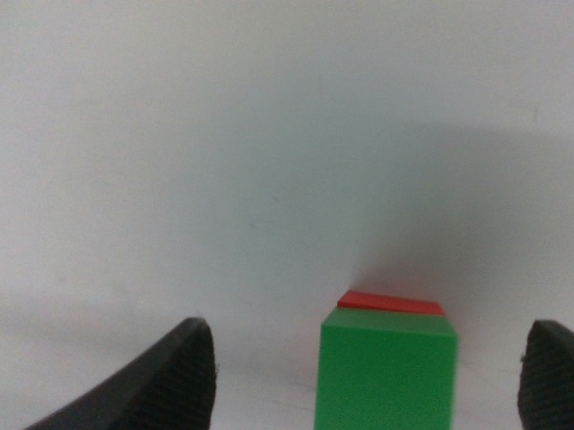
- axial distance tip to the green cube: 3 in
